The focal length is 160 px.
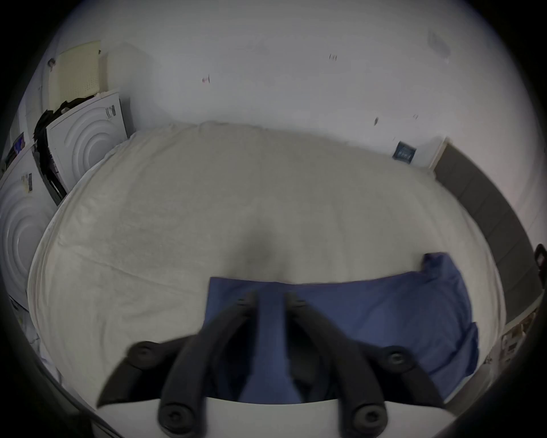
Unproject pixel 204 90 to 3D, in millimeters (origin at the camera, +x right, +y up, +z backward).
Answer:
(-384, 721, -658)

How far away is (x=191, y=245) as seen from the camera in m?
0.25

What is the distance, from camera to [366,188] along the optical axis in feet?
1.48

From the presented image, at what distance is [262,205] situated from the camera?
0.34 meters

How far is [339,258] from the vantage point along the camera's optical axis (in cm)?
27.1

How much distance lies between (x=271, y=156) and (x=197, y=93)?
0.68 m

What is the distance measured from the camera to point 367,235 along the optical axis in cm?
31.8

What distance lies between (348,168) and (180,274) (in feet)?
1.92

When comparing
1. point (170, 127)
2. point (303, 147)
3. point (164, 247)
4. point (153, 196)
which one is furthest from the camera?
point (170, 127)

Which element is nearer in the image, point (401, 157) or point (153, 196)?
point (153, 196)

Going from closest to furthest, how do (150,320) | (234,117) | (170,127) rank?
(150,320), (170,127), (234,117)

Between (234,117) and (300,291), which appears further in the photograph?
(234,117)

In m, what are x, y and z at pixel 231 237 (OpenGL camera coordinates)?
(-0.074, -0.031, -0.274)

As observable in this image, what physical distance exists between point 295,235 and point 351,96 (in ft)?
2.83

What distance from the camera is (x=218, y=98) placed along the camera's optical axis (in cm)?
70.0

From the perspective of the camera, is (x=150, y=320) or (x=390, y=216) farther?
(x=390, y=216)

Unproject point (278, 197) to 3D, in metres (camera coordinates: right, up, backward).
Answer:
(0.010, 0.050, -0.360)

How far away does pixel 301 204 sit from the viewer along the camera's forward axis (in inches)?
14.01

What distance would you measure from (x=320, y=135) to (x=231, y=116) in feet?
1.69

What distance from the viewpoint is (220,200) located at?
33.2cm

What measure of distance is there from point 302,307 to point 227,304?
156 millimetres

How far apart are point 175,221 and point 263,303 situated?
0.22m

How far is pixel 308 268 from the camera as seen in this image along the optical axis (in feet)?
0.83
